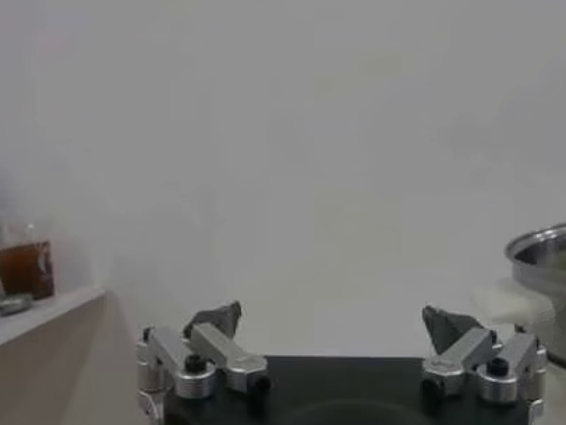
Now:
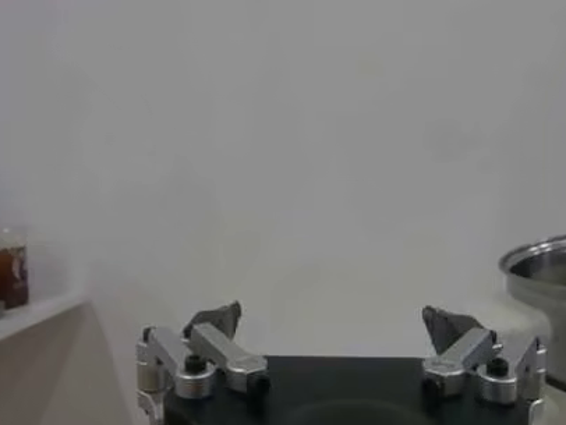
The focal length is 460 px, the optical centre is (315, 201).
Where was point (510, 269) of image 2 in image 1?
[516, 256]
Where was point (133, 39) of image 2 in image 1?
[146, 38]
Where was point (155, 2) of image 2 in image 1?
[167, 0]
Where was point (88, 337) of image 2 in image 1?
[111, 327]
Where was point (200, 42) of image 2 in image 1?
[212, 39]
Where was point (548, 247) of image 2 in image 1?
[553, 233]
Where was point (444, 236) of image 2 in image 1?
[453, 224]
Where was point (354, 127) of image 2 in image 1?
[364, 119]
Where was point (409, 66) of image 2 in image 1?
[417, 58]
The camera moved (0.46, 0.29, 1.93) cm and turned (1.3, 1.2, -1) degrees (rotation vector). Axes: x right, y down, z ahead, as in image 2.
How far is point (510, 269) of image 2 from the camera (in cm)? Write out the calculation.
Same point in image 1: (516, 256)
Lens distortion: small
Corrected for the turn = (516, 256) rotated by (-1.3, -1.2, 1) degrees = (504, 269)
Parallax in x = 504 - 510 = -6 px, too small to triangulate
Depth ≈ 40.8 cm
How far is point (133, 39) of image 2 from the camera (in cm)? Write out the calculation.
Same point in image 1: (146, 38)
Lens distortion: small
Corrected for the turn = (146, 38) rotated by (-1.3, -1.2, 1) degrees = (139, 45)
Parallax in x = 139 - 133 = 6 px, too small to triangulate
Depth ≈ 72.1 cm
